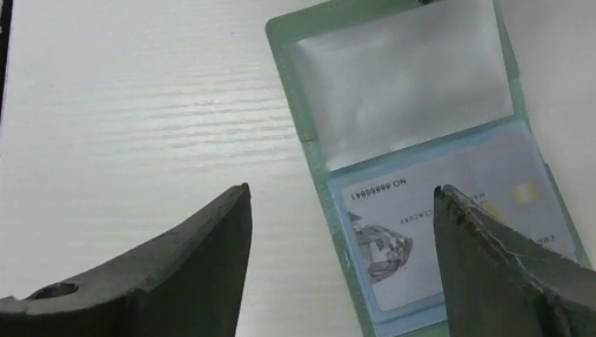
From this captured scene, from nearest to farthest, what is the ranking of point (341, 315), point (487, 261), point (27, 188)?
point (487, 261), point (341, 315), point (27, 188)

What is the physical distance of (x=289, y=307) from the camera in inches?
8.71

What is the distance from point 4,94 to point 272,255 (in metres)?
0.149

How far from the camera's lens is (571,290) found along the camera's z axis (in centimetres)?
7.2

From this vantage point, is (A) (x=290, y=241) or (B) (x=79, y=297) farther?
(A) (x=290, y=241)

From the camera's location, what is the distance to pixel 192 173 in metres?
0.236

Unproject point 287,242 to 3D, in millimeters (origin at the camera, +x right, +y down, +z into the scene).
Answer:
(-4, 32, 226)

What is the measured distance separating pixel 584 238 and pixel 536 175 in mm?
37

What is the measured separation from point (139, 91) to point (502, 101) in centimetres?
17.1

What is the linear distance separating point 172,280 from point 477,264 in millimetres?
56

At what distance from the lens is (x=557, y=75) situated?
0.758 feet

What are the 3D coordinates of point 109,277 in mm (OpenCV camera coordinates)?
(-30, 17, 86)

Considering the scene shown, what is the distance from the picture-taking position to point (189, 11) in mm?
252

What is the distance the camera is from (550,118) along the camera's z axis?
0.227 m

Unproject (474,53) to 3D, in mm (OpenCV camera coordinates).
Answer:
(85, -55, 233)

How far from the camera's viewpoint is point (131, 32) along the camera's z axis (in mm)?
252

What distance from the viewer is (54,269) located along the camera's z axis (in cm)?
23.3

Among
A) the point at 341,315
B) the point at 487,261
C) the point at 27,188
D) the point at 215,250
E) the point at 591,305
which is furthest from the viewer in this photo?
the point at 27,188

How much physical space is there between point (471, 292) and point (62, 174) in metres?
0.199

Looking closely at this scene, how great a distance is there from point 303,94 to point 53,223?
0.411ft

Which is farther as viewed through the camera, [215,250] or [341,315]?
[341,315]

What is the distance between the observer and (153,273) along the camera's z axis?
0.088m

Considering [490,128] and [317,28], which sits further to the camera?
[317,28]
